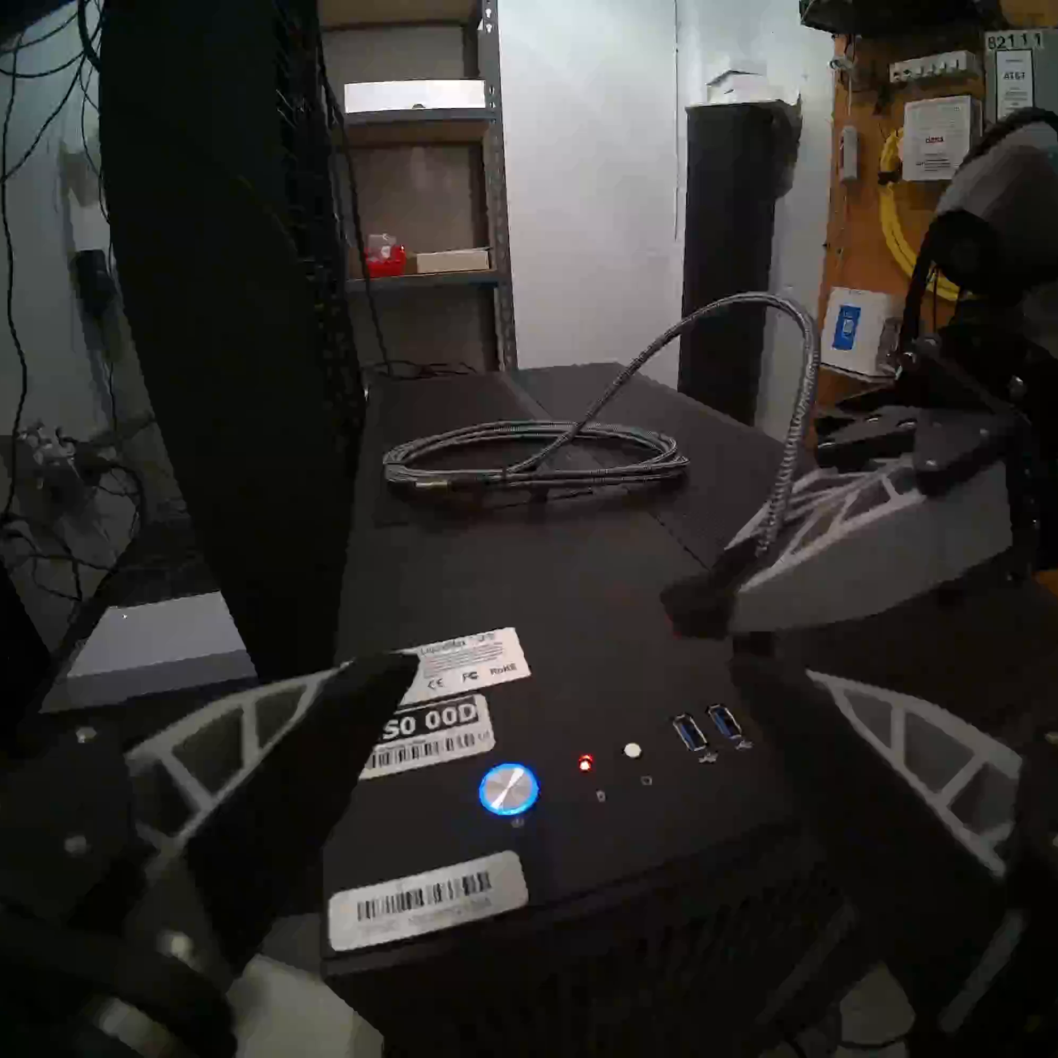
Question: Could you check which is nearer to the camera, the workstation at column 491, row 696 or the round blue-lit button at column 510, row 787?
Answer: round blue-lit button

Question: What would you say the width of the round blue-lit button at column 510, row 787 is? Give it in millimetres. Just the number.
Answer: 18

